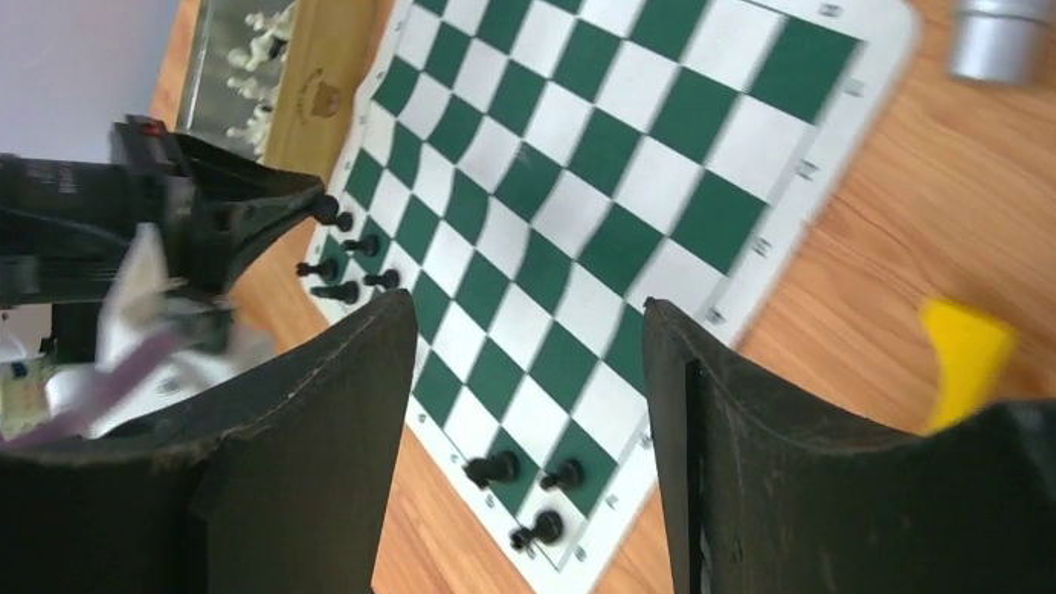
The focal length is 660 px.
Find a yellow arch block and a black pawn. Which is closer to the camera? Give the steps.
Yellow arch block: pixel (974, 339), depth ≈ 21.0 cm
Black pawn: pixel (547, 530), depth ≈ 34.2 cm
Compare the depths: 21.0 < 34.2
Closer to the camera: yellow arch block
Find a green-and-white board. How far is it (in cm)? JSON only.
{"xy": [632, 78], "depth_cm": 33.1}
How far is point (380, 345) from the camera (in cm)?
11.8
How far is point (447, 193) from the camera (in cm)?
41.8
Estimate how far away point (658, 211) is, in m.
0.316
